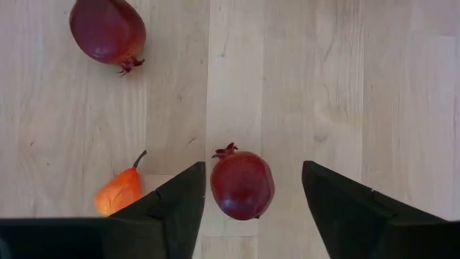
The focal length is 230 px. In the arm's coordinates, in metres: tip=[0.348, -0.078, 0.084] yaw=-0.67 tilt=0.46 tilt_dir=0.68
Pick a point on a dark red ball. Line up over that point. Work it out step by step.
Dark red ball: pixel (242, 184)
Where the gripper would land: (237, 163)
Offset right in the picture ≈ 0.003 m
Offset up in the picture ≈ -0.015 m
Picture right, in the arm's axes = (cos(yaw), sin(yaw)) = (cos(-0.67), sin(-0.67)) = (0.784, -0.621)
Picture up, in the arm's axes = (-sin(yaw), cos(yaw)) = (0.621, 0.784)
Move = offset right · picture right + offset up · picture up = 0.003 · (0.784, -0.621) + (-0.015) · (0.621, 0.784) = (-0.007, -0.014) m
Target = tip + move = (0.348, -0.078) + (-0.007, -0.014) = (0.341, -0.092) m
Distance to move = √((-0.007)² + (-0.014)²) = 0.016 m
Already lined up (within 0.02 m)? 0.016 < 0.02, so yes
